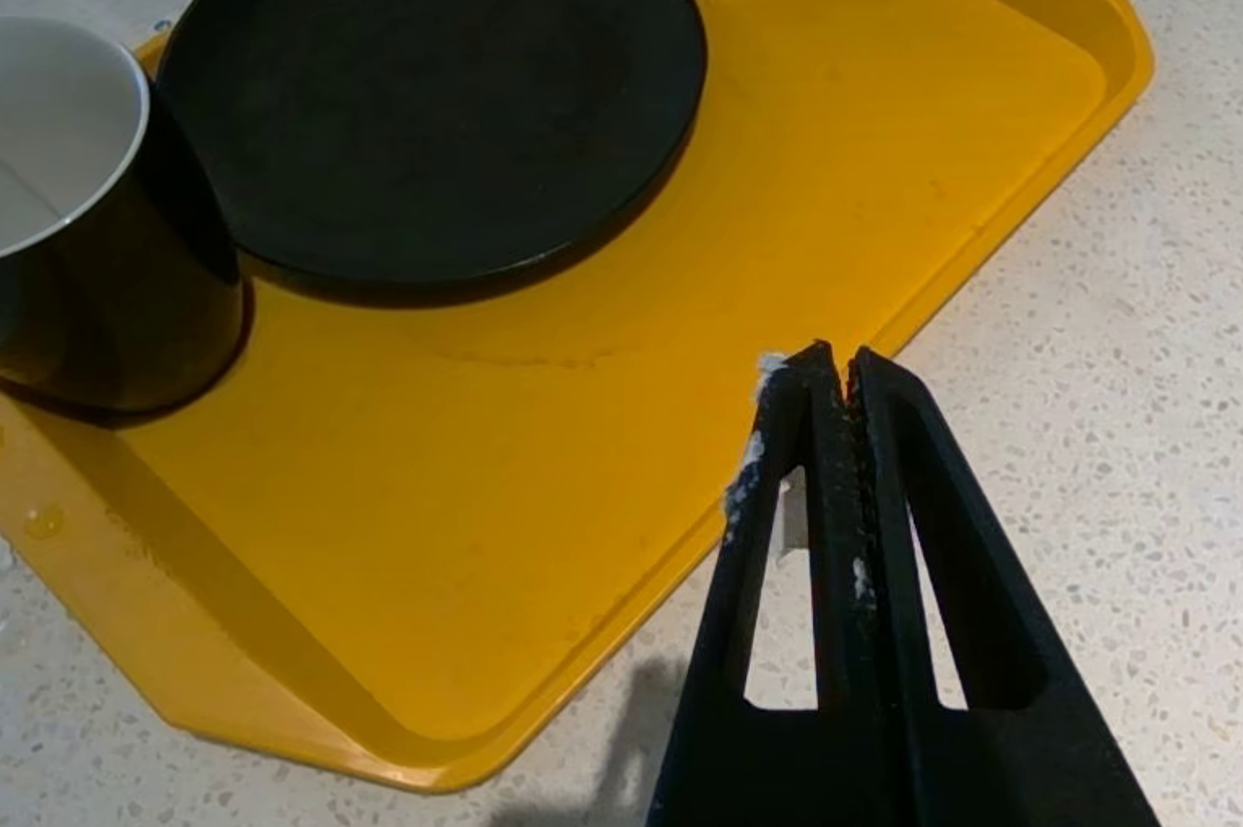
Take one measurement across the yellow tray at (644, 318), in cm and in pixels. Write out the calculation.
Physical size ≈ 40.4 cm
Endpoints: (71, 613), (1152, 58)
Size in pixels = √((1152 - 71)² + (613 - 58)²) = 1215 px
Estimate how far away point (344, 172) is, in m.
0.37
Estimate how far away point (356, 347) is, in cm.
34.9
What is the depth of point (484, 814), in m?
0.28
